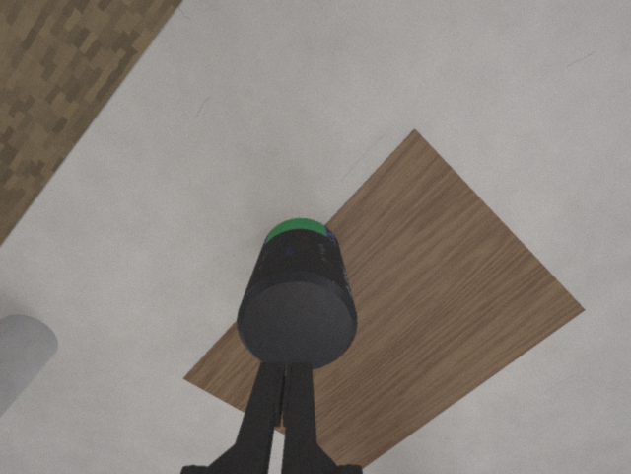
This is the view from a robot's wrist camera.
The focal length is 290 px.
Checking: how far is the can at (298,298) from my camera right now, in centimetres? about 16.5 cm
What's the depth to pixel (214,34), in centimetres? about 21.2 cm
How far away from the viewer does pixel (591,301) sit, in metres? about 0.306 m
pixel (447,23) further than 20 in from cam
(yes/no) no
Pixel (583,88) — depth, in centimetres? about 23.1 cm
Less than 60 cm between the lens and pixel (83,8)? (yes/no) no
